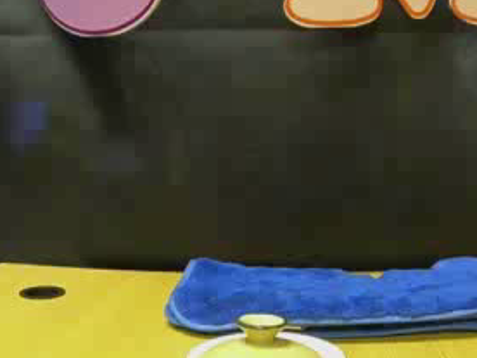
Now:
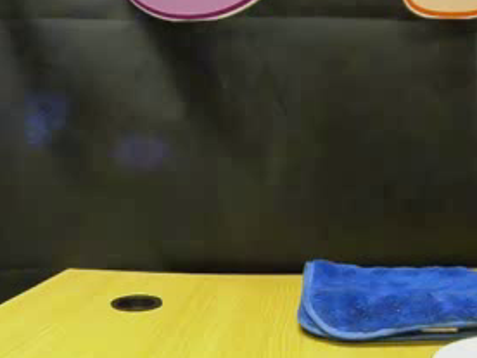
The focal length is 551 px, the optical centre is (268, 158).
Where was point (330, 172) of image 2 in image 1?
[226, 175]
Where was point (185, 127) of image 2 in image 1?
[95, 133]
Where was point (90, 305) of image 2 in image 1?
[1, 294]
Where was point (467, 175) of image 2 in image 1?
[360, 179]
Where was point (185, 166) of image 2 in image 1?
[96, 170]
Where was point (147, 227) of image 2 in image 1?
[65, 226]
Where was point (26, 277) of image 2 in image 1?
out of view
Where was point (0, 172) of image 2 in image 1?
out of view
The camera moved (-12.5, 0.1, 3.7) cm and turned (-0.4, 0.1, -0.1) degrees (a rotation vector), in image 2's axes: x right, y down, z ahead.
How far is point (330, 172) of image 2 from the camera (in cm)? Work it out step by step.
Same point in image 1: (226, 175)
Lens distortion: small
Corrected for the turn = (226, 175) rotated by (0.4, -0.1, 0.1) degrees = (225, 171)
Shift in x = 225 − 330 = -105 px
Pixels from centre = 225 − 268 = -43 px
Depth = (focal length × move right − pixels from centre × move ahead) / shift = (551 × (-12.5) − (-43) × 3.7) / (-105) = (-6887.5 − (-159.1)) / (-105) = -6728.4 / (-105) = 64.1 cm
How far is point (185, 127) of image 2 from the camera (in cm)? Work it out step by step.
Same point in image 1: (95, 133)
Lens distortion: too large to triangulate
Depth by eye ≈ 64.4 cm
